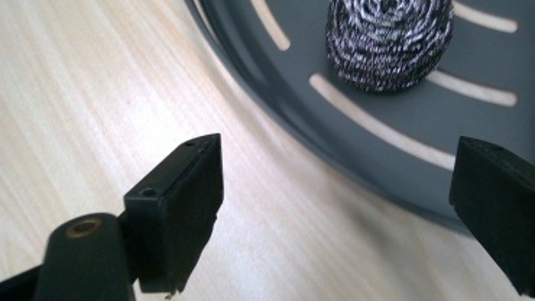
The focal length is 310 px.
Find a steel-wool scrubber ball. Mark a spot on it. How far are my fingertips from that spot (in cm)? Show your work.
Where the fingertips would meet: at (330, 152), depth: about 11.2 cm
Steel-wool scrubber ball: at (389, 22), depth: about 13.3 cm
Forward = object depth - fingertip depth = 13.3 - 11.2 = 2.1 cm
Right of the fingertips: about 2.7 cm
Down from the fingertips: about -5.4 cm
Total distance = sqrt(forward^2 + right^2 + down^2) = sqrt(2.1^2 + 2.7^2 + (-5.4)^2) = 6.4 cm
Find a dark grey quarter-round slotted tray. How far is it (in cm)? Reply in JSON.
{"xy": [506, 129], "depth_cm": 15.8}
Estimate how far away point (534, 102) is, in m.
0.158
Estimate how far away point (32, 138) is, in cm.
18.9
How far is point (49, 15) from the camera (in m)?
0.200
